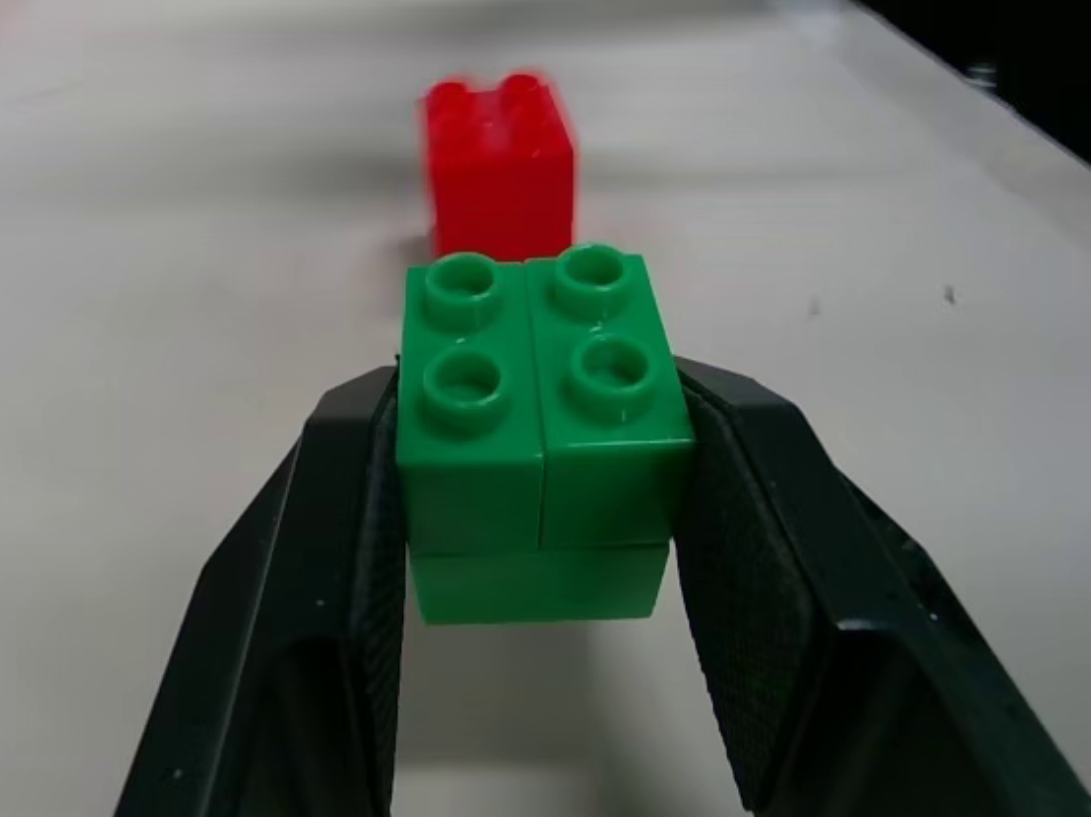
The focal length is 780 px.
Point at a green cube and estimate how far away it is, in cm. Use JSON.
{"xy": [471, 443], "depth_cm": 8.0}
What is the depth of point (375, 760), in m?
0.065
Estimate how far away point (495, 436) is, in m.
0.080
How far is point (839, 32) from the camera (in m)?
0.271
